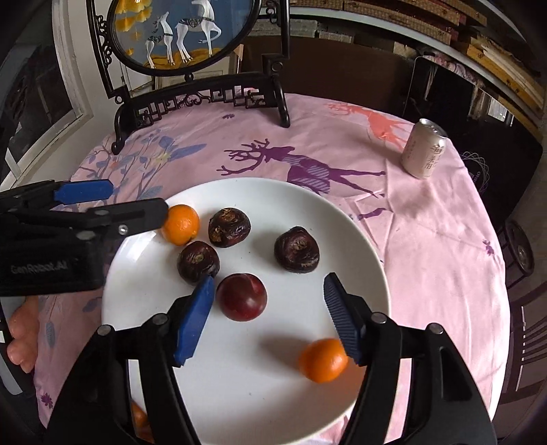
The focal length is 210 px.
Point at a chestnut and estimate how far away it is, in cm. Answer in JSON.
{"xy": [295, 249], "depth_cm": 18.3}
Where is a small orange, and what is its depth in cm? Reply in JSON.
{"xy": [323, 359], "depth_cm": 11.7}
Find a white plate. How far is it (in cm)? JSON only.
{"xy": [243, 391], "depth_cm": 12.7}
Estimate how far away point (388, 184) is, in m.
0.265
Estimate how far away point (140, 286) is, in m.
0.175
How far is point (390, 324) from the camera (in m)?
0.067
